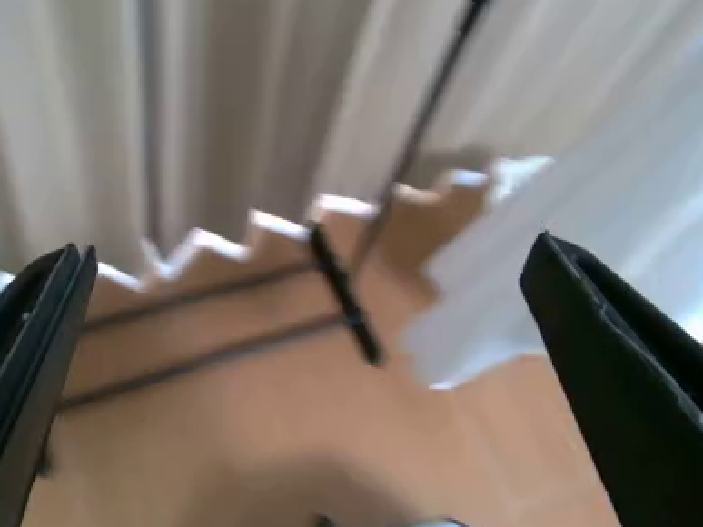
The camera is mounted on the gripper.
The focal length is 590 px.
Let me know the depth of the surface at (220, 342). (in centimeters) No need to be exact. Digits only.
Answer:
131
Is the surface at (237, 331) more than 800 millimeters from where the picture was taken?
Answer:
Yes
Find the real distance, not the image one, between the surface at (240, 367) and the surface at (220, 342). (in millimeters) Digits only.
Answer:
76
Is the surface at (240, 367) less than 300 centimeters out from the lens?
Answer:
Yes
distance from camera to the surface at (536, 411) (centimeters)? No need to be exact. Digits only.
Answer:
143
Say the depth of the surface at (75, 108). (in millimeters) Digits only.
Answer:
933
